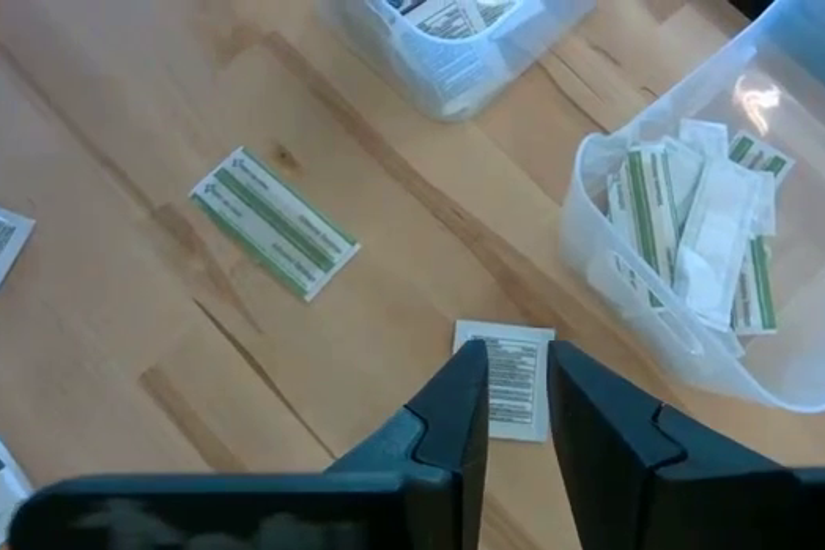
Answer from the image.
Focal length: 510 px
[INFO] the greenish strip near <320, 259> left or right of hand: Left.
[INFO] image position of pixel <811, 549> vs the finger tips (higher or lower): Lower.
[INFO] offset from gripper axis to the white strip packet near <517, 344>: Right: 1 centimeter, then down: 7 centimeters.
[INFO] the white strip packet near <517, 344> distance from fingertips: 15 centimeters.
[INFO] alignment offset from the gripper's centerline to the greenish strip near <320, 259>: It's 9 centimeters left and 3 centimeters down in the gripper's frame.
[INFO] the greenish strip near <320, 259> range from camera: 27 centimeters.
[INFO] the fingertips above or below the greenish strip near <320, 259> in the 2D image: Below.
